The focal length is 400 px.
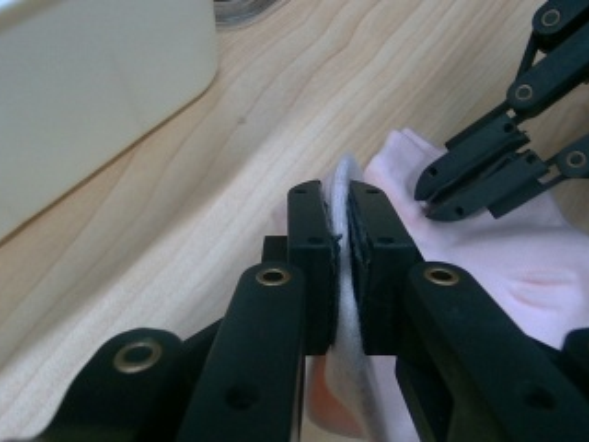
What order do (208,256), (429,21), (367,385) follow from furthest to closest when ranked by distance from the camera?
1. (429,21)
2. (208,256)
3. (367,385)

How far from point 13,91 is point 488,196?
0.483 ft

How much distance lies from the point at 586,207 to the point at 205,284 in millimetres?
160

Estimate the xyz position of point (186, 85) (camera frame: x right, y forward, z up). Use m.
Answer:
(-0.046, 0.172, 0.058)

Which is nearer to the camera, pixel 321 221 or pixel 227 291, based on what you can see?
pixel 321 221

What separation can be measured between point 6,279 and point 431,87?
0.197m

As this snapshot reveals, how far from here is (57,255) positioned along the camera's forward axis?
15.1 centimetres

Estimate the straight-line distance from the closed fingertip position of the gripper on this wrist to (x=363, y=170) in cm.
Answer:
6.5

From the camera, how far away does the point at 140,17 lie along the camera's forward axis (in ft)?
0.427

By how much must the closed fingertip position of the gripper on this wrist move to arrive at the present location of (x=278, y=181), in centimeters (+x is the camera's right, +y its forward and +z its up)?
(-1.9, 5.6, 1.9)

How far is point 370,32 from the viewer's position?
0.209 metres

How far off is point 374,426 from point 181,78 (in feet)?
0.479

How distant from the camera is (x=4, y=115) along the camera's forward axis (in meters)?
0.117

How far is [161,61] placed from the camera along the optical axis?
0.494 feet

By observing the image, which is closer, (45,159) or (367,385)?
(367,385)

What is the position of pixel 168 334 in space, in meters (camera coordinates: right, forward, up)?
(-0.020, 0.064, -0.018)

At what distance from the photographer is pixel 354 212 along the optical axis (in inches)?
3.95

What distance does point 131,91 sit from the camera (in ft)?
0.488

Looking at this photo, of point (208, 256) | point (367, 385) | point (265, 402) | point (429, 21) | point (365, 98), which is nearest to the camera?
point (265, 402)

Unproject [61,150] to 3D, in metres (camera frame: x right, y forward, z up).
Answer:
(-0.082, 0.142, 0.025)

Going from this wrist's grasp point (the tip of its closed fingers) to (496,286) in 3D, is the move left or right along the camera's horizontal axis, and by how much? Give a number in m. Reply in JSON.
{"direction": "right", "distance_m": 0.061}

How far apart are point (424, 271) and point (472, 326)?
0.017m

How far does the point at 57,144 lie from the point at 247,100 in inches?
3.22

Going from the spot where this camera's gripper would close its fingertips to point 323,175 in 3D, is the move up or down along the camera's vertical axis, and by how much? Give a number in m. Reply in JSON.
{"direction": "up", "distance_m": 0.021}

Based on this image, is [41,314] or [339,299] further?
[41,314]

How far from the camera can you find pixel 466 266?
14.6cm

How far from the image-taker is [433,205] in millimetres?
144
